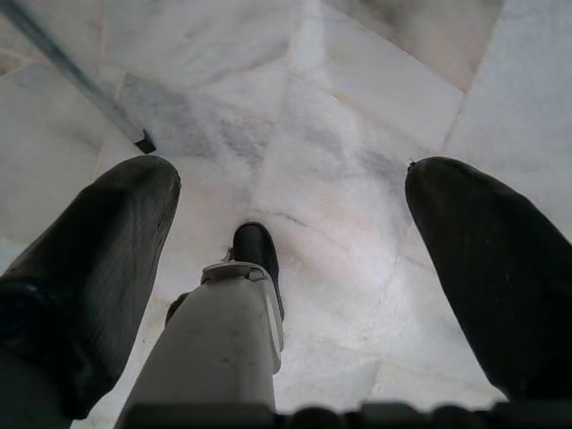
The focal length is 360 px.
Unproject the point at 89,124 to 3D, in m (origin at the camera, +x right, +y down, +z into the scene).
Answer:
(-0.339, -0.147, 0.625)

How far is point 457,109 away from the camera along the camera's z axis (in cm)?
63.4

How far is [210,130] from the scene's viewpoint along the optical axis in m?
0.629

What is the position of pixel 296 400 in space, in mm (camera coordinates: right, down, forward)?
(20, 355, 669)

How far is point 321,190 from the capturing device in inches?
25.16

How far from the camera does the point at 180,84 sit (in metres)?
0.622

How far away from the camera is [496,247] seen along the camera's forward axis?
0.068 m

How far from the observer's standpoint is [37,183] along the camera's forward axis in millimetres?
632

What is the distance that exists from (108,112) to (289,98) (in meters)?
0.286

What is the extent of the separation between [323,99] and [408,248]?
304mm

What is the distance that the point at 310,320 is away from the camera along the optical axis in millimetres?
655

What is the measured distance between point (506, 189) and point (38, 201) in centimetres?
73.8

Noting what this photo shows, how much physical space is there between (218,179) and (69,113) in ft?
0.919

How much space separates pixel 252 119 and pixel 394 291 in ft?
1.304

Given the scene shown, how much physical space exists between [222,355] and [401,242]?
0.524m

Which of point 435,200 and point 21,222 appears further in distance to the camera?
point 21,222

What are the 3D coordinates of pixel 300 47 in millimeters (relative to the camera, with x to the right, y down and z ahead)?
(26, -277, 619)

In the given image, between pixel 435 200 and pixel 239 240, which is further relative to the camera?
pixel 239 240

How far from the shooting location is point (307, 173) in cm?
63.7

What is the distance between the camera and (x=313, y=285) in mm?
651

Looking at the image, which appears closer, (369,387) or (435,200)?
(435,200)
